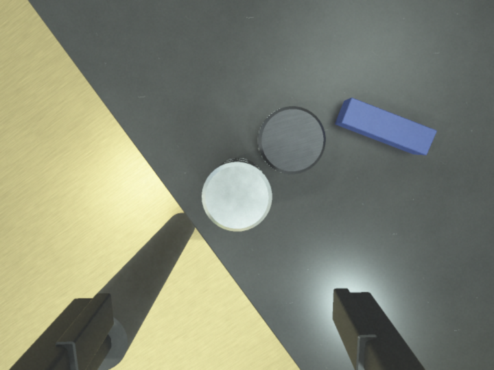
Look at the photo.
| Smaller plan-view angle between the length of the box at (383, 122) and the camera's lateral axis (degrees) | 20° |
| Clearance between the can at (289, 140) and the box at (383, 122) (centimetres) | 2 centimeters |
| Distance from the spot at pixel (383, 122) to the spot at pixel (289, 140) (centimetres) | 12 centimeters |
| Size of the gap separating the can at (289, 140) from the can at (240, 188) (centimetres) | 1 centimeter |
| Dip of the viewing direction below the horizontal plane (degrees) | 83° |
